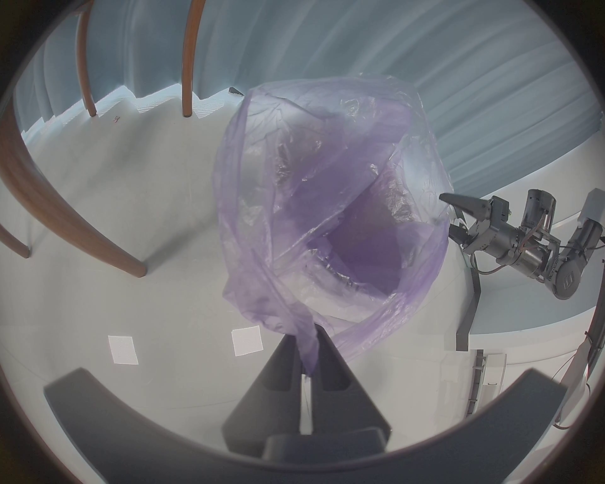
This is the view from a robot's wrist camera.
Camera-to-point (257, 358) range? 264mm.
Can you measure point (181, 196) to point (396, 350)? 741mm.
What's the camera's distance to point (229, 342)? 252mm.
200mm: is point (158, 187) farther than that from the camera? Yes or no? Yes.
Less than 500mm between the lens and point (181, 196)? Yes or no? Yes.
